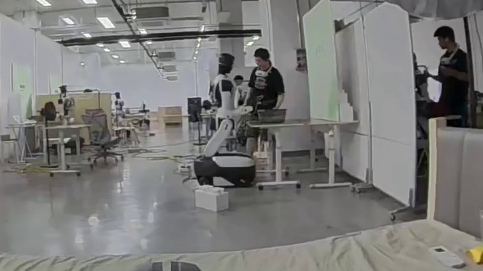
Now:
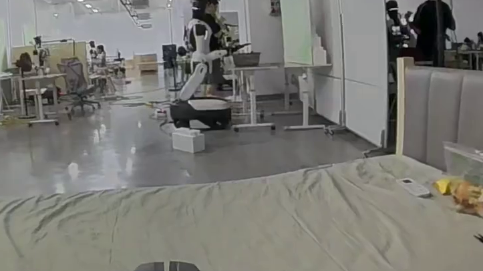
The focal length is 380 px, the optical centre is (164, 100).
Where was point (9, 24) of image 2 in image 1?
[35, 71]
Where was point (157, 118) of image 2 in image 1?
[180, 173]
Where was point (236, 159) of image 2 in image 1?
[261, 219]
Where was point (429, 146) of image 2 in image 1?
[463, 212]
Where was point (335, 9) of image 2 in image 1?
[362, 64]
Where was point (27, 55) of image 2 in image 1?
[51, 104]
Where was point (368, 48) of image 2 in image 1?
[395, 103]
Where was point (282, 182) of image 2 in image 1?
[310, 252]
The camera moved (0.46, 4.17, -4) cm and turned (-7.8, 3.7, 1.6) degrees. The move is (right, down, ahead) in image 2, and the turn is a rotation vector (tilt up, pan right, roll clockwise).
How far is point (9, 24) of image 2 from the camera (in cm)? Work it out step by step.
Match in image 1: (35, 71)
Lens distortion: too large to triangulate
Depth ≈ 770.2 cm
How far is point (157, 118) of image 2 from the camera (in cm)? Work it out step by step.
Match in image 1: (180, 173)
Lens distortion: small
Without the rotation = (180, 173) rotated by (7.8, -3.7, -1.6) degrees = (157, 120)
Parallax in y = 120 - 118 = 2 px, too small to triangulate
Depth ≈ 545.8 cm
